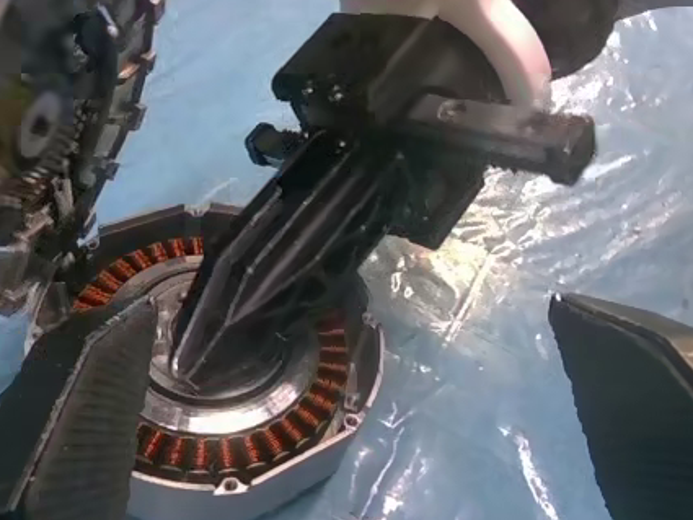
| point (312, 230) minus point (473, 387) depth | -2.3 inches |
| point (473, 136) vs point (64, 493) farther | Point (473, 136) |
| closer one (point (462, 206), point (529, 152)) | Point (529, 152) |
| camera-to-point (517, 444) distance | 8.0 inches |
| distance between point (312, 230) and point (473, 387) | 3.6 inches |
